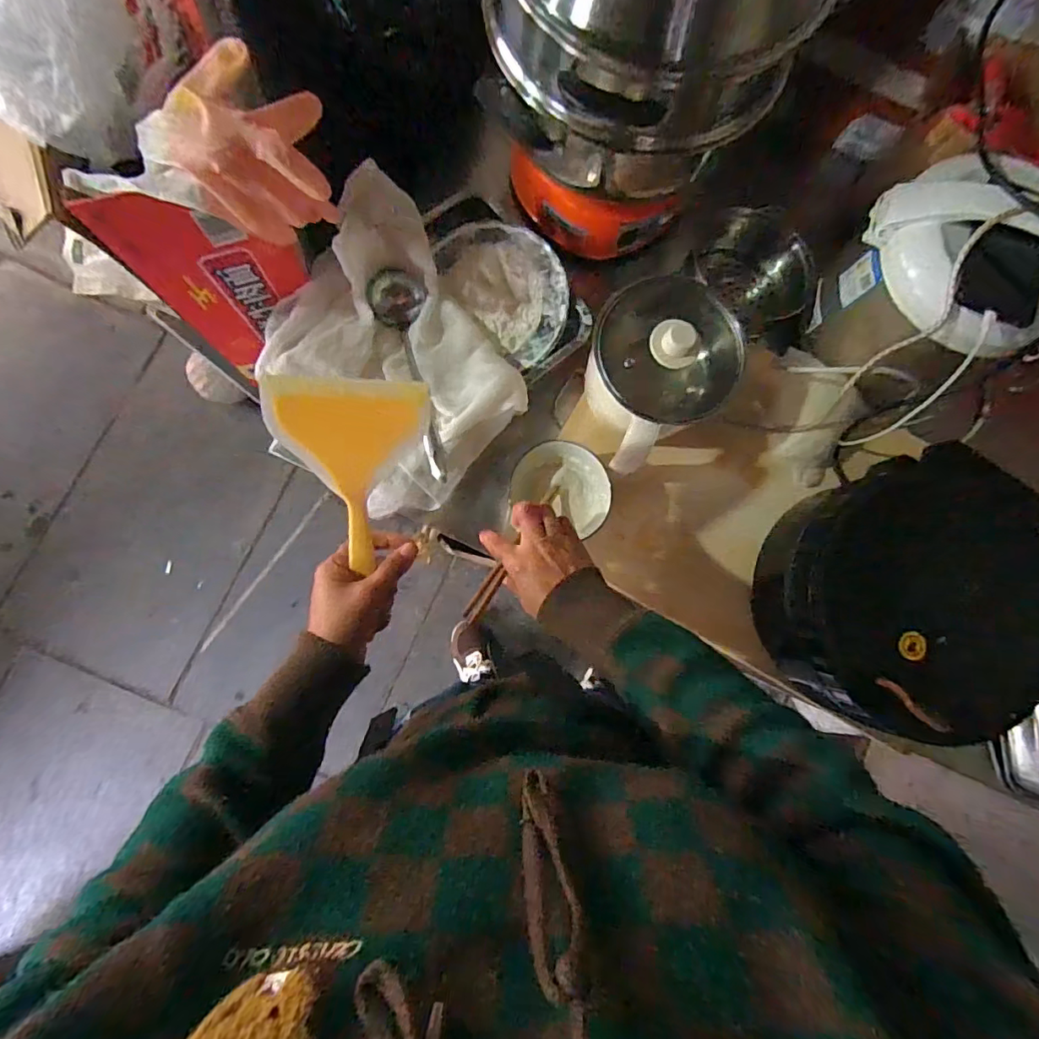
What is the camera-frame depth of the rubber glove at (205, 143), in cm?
46.7
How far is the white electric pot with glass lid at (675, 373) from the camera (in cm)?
58.7
